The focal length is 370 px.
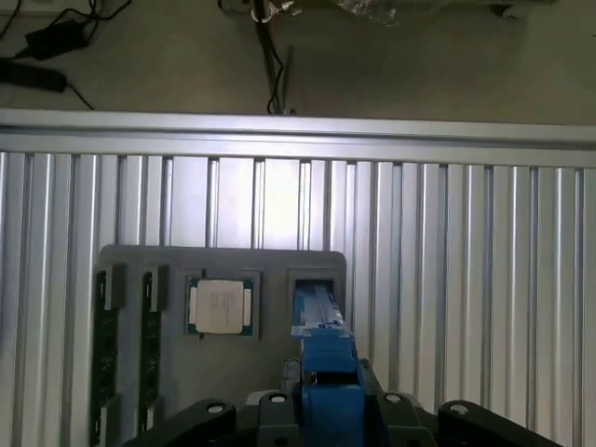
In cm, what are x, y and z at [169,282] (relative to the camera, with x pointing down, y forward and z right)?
(4.5, 30.1, -10.5)

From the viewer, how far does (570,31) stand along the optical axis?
1200 millimetres

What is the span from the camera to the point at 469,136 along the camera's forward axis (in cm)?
31.6

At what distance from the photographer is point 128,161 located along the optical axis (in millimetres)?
311

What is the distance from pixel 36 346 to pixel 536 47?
1.514 meters

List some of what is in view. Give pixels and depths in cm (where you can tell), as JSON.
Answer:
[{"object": "slatted table", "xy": [466, 326], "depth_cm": 31.2}, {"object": "grey fixture", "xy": [131, 262], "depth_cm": 30.2}, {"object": "square chip", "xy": [222, 305], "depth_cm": 28.8}, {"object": "disk", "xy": [317, 310]}]

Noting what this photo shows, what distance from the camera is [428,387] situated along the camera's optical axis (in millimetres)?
310

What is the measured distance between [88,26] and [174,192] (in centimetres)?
118.0

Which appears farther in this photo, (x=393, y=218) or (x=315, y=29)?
(x=315, y=29)

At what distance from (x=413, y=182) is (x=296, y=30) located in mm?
1051

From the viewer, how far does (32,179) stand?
312 millimetres

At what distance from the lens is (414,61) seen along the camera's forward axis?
1176 millimetres

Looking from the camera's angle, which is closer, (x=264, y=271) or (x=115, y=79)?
(x=264, y=271)

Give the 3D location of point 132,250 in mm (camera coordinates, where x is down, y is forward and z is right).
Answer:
(19, 303, -137)

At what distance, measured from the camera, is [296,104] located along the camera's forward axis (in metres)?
1.159

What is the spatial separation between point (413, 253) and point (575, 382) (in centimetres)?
17.9

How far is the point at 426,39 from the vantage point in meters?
1.182

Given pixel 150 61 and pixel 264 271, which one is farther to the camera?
pixel 150 61
